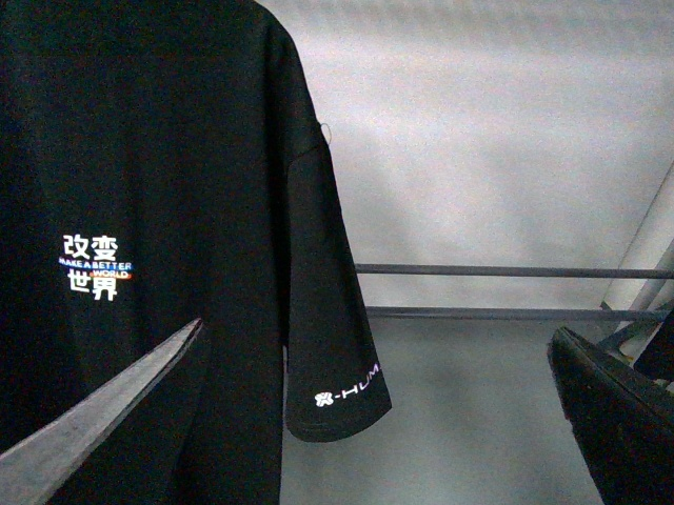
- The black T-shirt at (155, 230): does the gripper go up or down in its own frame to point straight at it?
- Down.
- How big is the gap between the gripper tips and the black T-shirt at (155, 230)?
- Roughly 10.1 inches.
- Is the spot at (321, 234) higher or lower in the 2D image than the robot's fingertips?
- Higher.
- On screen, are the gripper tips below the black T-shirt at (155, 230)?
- Yes.
